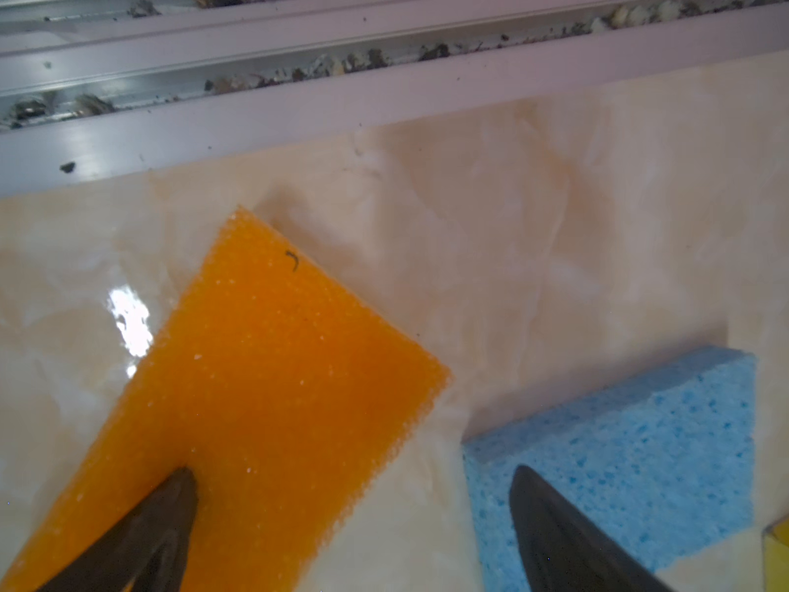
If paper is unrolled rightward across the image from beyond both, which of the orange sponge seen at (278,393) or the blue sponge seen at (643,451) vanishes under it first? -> The orange sponge.
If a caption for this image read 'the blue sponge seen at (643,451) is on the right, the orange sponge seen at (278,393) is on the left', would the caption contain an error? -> No.
